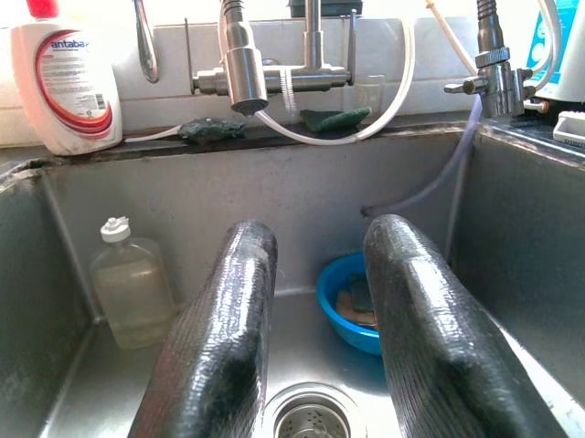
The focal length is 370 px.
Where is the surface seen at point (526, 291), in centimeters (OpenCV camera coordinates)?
(24.3, 7.7, 37.9)

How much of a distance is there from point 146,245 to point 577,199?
425 millimetres

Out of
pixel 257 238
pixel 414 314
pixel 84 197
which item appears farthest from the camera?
pixel 84 197

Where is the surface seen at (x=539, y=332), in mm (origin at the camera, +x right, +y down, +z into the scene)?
(250, 117, 370)

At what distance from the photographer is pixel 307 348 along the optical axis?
0.42 metres

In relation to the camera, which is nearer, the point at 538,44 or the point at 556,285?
the point at 556,285

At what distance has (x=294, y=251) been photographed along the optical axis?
18.93 inches

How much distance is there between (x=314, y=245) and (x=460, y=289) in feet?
1.37

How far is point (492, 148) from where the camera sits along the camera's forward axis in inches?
16.17

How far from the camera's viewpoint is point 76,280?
43.3 cm

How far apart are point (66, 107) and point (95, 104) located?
2.8 cm

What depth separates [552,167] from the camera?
334mm

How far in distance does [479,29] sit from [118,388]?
47.2cm

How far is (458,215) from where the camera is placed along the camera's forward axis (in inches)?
19.09

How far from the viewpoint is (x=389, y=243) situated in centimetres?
8.3

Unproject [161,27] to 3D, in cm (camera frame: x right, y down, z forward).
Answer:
(-15.2, -21.7, 41.2)

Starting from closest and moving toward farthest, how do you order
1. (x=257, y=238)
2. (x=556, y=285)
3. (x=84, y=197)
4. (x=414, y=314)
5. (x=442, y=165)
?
(x=414, y=314), (x=257, y=238), (x=556, y=285), (x=84, y=197), (x=442, y=165)

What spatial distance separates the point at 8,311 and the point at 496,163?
19.91 inches

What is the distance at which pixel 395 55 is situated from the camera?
1.488 ft

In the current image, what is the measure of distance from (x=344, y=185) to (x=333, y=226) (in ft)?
0.19

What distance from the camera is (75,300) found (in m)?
0.43

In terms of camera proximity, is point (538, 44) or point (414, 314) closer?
point (414, 314)

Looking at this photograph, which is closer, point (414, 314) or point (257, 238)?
point (414, 314)
